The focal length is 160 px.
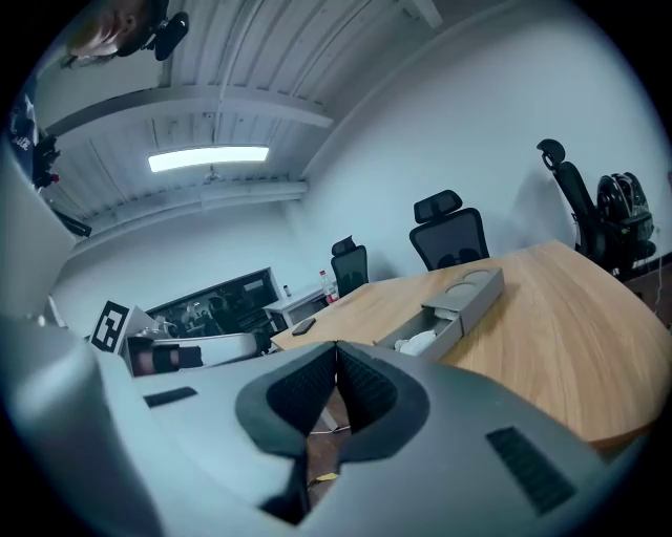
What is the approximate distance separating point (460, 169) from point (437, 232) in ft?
2.410

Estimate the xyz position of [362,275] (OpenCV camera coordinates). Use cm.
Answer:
(28.5, 9.8, 165.5)

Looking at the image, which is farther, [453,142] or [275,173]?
[275,173]

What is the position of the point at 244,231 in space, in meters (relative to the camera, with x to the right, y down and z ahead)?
(-1.625, -0.618, 2.560)

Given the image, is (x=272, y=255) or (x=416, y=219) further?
(x=272, y=255)

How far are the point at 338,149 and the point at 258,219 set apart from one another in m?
1.838

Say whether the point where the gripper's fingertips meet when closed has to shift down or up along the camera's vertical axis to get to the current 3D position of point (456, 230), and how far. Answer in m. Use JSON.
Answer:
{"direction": "up", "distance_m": 0.303}

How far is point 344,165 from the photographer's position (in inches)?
76.02

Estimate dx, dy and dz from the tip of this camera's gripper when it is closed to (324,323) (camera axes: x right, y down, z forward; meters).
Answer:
(-0.044, 0.219, 0.616)

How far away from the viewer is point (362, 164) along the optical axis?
5.745ft

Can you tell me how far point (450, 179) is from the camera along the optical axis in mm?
1162

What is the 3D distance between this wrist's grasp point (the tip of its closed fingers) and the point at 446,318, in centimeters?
36.4

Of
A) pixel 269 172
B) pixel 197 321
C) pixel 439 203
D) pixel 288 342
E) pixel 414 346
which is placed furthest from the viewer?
pixel 269 172

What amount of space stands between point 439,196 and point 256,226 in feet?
9.160

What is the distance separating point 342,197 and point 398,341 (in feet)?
7.015

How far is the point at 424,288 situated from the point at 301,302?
1.572 metres

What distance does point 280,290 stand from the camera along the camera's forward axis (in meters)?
2.746

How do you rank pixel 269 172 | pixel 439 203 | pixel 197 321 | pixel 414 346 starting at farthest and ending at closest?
pixel 269 172 > pixel 197 321 > pixel 439 203 > pixel 414 346

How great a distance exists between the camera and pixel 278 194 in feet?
8.045

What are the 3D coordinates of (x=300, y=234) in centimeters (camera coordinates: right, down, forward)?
(-64.6, -58.7, 287.1)

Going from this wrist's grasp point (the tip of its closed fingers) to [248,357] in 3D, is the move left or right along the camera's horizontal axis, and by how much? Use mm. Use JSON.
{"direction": "left", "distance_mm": 79}

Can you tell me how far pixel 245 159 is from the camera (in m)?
1.409

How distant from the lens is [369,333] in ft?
1.573

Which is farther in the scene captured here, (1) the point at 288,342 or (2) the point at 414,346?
(1) the point at 288,342

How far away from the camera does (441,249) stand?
0.988 m

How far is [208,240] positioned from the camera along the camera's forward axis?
222.8 centimetres

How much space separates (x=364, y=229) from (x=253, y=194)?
1701 mm
